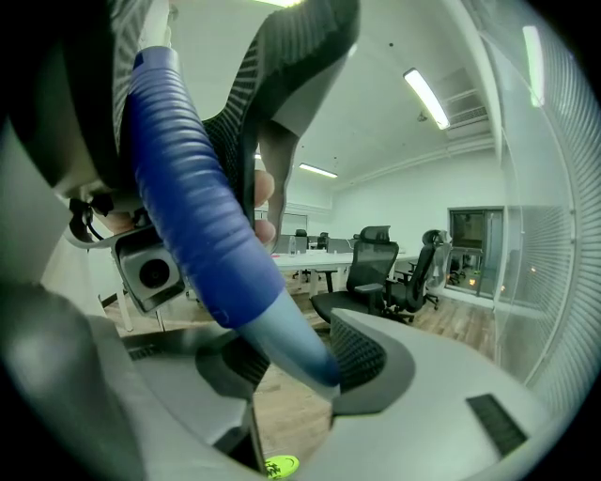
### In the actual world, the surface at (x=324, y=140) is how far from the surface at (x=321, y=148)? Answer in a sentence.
The surface at (x=324, y=140) and the surface at (x=321, y=148) are 0.42 m apart.

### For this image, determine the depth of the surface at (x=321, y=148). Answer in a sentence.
The scene depth at the surface at (x=321, y=148) is 3.96 m.

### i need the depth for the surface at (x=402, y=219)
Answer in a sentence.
The surface at (x=402, y=219) appears at a camera distance of 3.43 m.

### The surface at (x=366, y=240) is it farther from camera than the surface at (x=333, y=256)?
No.

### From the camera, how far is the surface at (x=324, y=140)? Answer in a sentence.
The surface at (x=324, y=140) has a depth from the camera of 3.53 m.

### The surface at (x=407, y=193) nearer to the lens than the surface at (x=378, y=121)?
No.

